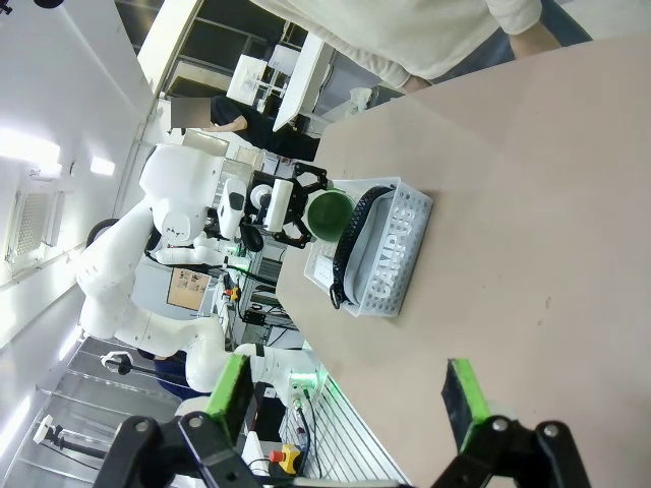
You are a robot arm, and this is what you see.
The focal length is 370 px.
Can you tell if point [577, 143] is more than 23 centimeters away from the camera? Yes
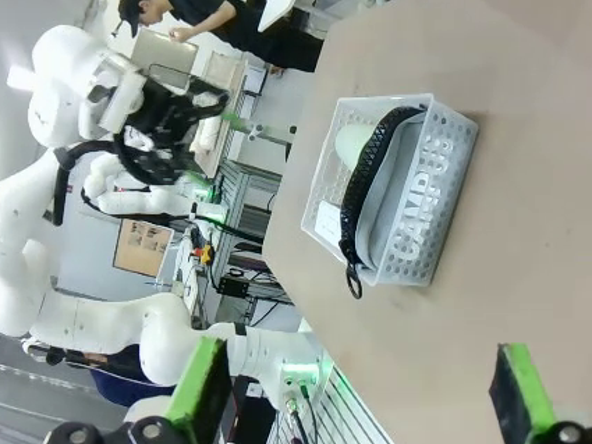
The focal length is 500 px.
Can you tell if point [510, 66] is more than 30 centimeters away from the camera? Yes
